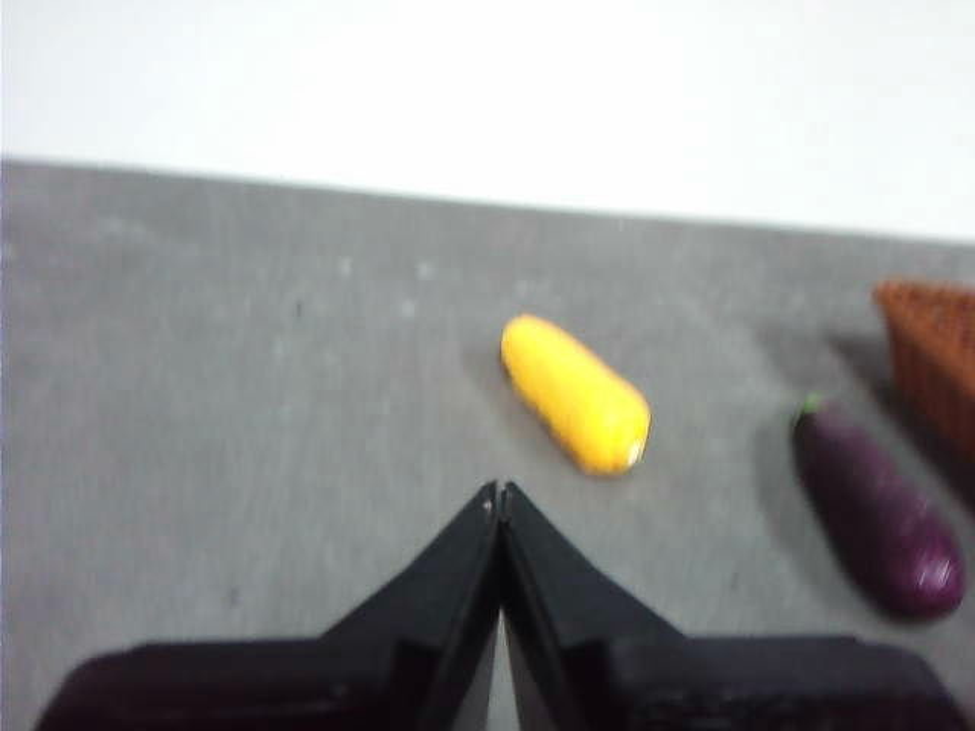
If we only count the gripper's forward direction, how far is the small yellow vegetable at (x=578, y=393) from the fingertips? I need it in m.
0.231 m
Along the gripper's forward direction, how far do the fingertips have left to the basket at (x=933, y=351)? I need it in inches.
11.8 in
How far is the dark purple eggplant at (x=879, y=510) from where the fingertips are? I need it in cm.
26.7 cm
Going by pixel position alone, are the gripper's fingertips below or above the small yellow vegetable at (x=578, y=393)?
below
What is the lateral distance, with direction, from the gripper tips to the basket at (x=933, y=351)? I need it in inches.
right 10.8 in
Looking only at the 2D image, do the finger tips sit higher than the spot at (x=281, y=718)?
yes
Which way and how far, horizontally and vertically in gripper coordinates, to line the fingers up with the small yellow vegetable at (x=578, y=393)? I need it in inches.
right 1.7 in, then down 2.9 in
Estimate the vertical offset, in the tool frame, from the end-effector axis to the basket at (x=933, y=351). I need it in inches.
down 2.9 in
